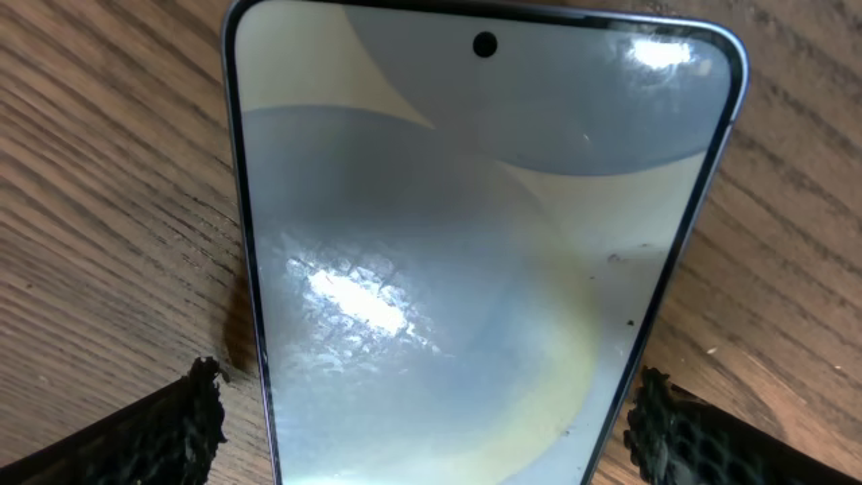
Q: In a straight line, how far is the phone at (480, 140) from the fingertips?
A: About 0.057 m.
